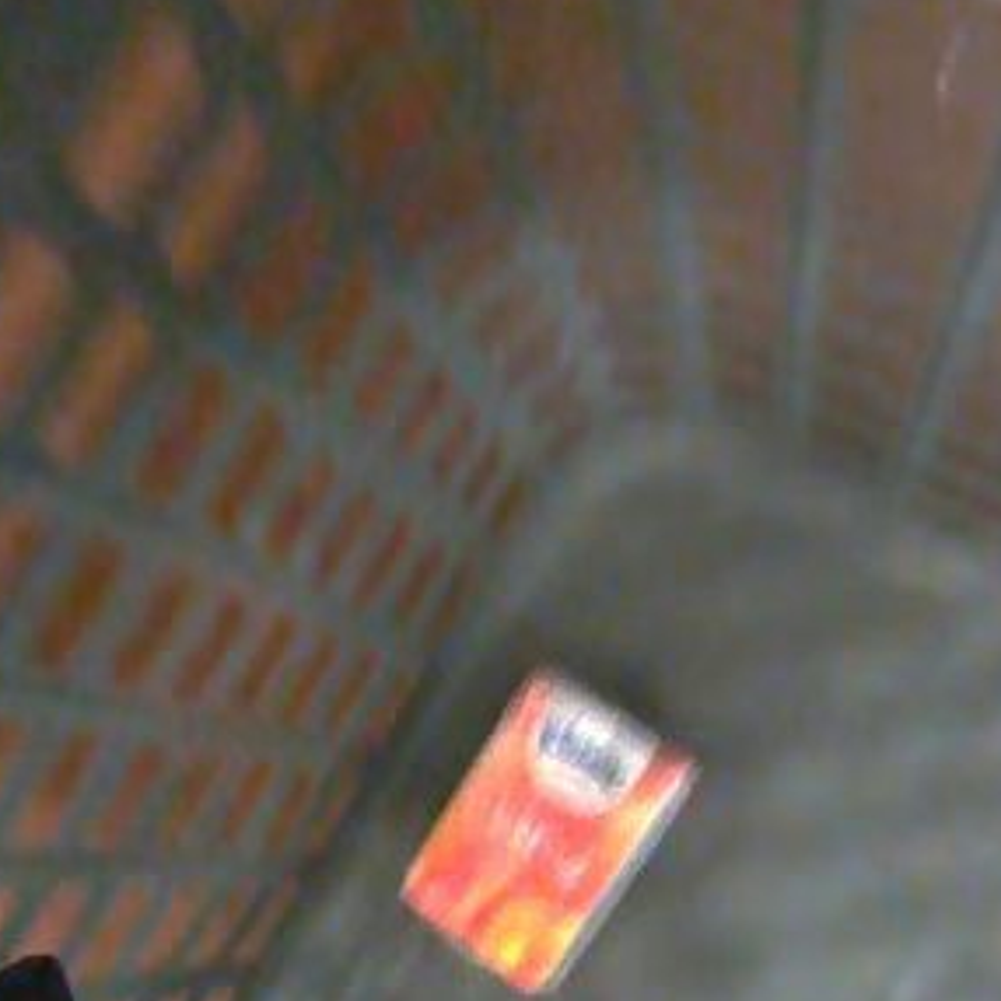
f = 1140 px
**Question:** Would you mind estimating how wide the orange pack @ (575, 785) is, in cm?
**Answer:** I'd estimate 5.3 cm.

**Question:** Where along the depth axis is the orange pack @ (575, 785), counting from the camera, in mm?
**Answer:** It's 319 mm away.

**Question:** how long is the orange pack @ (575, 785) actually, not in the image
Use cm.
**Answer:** Approximately 7.9 cm.

